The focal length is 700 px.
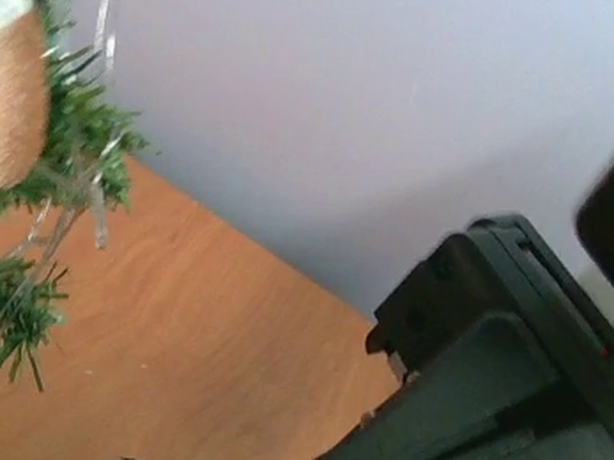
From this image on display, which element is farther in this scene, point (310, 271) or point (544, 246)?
point (310, 271)

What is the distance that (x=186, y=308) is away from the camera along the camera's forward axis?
59.6 centimetres

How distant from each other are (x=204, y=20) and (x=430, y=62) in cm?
24.5

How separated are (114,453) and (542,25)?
0.534 metres

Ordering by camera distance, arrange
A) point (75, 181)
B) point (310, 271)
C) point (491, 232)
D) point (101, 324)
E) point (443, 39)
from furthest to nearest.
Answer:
point (310, 271) > point (443, 39) > point (101, 324) > point (75, 181) > point (491, 232)

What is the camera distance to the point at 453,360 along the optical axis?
14.9cm

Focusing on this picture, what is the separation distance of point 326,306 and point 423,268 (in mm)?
550

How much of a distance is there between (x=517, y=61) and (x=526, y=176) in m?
0.114

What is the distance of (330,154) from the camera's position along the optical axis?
776 mm

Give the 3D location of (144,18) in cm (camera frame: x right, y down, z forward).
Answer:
(-18.3, -23.8, 77.2)

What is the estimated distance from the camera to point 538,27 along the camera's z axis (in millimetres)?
681

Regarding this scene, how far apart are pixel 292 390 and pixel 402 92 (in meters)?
0.330

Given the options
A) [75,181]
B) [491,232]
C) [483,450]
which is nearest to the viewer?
[483,450]

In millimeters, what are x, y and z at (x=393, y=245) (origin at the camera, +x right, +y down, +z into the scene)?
(94, 18, 792)

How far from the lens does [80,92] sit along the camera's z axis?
178 mm

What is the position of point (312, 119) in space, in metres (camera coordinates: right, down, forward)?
(0.004, -0.119, 0.766)

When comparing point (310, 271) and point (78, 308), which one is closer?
point (78, 308)

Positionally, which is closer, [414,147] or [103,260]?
[103,260]

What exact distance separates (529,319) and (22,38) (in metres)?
0.127

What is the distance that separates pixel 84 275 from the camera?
0.555 m

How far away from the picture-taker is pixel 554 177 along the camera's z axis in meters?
0.726

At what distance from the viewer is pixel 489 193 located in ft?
2.452

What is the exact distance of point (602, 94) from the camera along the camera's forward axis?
688 millimetres
